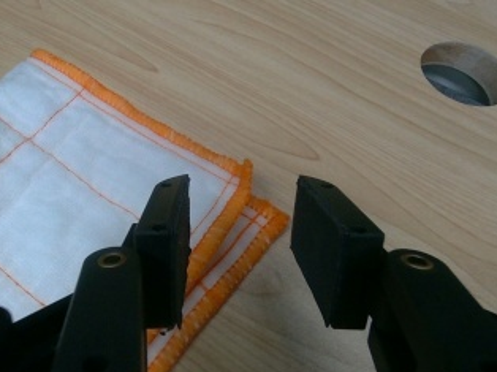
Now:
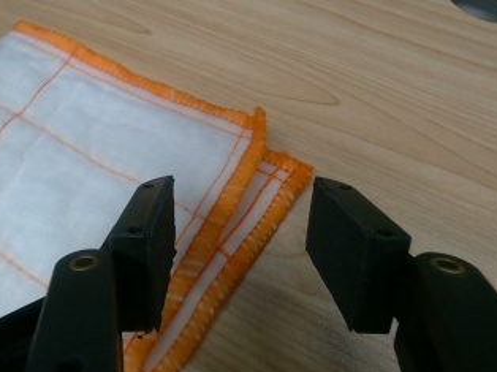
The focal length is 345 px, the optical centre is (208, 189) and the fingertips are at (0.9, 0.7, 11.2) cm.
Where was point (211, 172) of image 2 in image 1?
[199, 213]
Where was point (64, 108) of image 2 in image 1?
[71, 137]
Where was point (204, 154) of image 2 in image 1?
[195, 195]
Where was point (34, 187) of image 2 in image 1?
[37, 209]
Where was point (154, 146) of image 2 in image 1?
[150, 182]
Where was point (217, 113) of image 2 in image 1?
[210, 157]
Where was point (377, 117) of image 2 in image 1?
[351, 176]
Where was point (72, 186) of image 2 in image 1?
[72, 211]
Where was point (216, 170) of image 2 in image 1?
[203, 211]
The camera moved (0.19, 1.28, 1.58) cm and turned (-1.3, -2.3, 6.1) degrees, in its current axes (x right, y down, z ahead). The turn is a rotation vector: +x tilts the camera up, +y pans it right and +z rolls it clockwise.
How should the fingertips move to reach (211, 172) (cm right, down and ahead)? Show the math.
In image 1: (199, 213)
Lens distortion: small
Without the rotation = (199, 213) rotated by (1.3, 2.3, -6.1) degrees = (215, 205)
Disparity in y = 205 − 172 = 33 px
Pixels from centre = 205 − 189 = 16 px
Depth = (focal length × move down − pixels from centre × move ahead) ÷ disparity = (345 × 1.28 − 16 × 1.58) ÷ 33 = (441.6 − 25.28) ÷ 33 = 416.32 ÷ 33 = 12.6 cm
Right of the camera = (x − centre x) × depth ÷ focal length = (211 − 208) × 12.6 ÷ 345 = 0.1 cm
Down from the camera = (y − centre y) × depth ÷ focal length = (172 − 189) × 12.6 ÷ 345 = -0.6 cm
Offset = (right, down, depth) − fingertips = (0.1, -0.6, 12.6) − (0.9, 0.7, 11.2) = (-0.8, -1.3, 1.4) cm
Between the fingers? no
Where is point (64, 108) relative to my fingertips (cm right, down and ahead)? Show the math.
In image 1: (71, 137)
Lens distortion: small
Without the rotation = (71, 137) rotated by (1.3, 2.3, -6.1) degrees = (81, 144)
Disparity in y = 144 − 108 = 36 px
Pixels from centre = 144 − 189 = -45 px
Depth = (focal length × move down − pixels from centre × move ahead) ÷ disparity = (345 × 1.28 − (-45) × 1.58) ÷ 36 = (441.6 − (-71.1)) ÷ 36 = 512.7 ÷ 36 = 14.2 cm
Right of the camera = (x − centre x) × depth ÷ focal length = (64 − 208) × 14.2 ÷ 345 = -5.9 cm
Down from the camera = (y − centre y) × depth ÷ focal length = (108 − 189) × 14.2 ÷ 345 = -3.3 cm
Offset = (right, down, depth) − fingertips = (-5.9, -3.3, 14.2) − (0.9, 0.7, 11.2) = (-6.8, -4.0, 3.0) cm
Between the fingers? no
